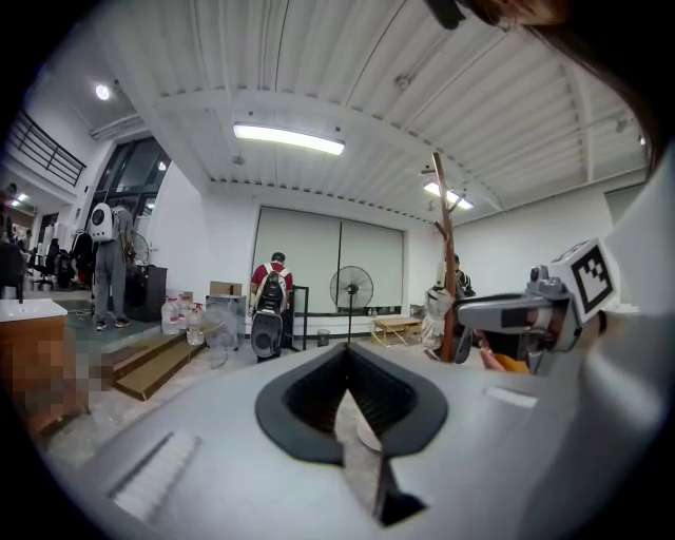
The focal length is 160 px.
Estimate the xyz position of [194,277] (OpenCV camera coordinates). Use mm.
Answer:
(-2578, 171, 2216)

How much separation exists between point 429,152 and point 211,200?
3632 mm

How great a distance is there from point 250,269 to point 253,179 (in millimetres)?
1636

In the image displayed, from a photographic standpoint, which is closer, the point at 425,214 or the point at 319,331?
the point at 319,331

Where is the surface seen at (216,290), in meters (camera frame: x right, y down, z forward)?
(-2.114, 0.382, 2.294)

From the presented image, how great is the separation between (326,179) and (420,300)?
3.429 meters

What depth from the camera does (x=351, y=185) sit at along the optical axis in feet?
8.638

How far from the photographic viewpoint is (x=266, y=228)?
287.4 cm

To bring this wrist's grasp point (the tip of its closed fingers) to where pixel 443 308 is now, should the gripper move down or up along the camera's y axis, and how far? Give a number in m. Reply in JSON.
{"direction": "down", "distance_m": 0.084}

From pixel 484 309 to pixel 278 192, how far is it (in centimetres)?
334.4

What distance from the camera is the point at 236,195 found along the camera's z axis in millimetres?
2539

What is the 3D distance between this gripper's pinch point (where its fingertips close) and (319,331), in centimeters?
266.2

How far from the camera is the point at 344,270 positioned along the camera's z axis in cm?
264.5

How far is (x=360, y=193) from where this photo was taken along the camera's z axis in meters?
2.897

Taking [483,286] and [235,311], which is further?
[483,286]

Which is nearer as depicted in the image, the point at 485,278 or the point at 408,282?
the point at 485,278

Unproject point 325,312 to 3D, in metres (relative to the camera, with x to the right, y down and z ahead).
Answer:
(-0.313, 0.908, 3.155)

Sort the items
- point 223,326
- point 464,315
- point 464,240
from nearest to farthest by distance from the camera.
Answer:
point 464,315 → point 223,326 → point 464,240

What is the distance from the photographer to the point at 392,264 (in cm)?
376.1

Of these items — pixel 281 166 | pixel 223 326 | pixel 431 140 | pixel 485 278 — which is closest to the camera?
pixel 431 140

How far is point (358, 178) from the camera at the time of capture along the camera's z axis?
243.5 cm

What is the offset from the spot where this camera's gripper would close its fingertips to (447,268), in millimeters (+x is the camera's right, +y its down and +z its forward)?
(387, -53, 413)

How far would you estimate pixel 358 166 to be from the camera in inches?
83.40

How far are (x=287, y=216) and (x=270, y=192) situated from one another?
1.896 ft

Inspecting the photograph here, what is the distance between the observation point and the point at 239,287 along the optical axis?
2440 millimetres

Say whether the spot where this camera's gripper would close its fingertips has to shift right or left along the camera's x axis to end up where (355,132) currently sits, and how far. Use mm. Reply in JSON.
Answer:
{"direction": "right", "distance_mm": 169}

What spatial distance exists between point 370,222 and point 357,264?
996 mm
